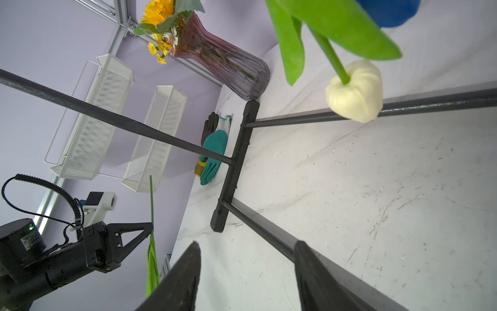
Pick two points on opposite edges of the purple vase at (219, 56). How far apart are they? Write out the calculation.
Actual size ~ 21.3 cm
Edges: (180, 32), (267, 85)
Size in the image = sqrt((267 - 180)**2 + (85 - 32)**2) = 102 px
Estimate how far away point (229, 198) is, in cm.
41.8
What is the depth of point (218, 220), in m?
0.41
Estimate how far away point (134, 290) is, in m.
0.66
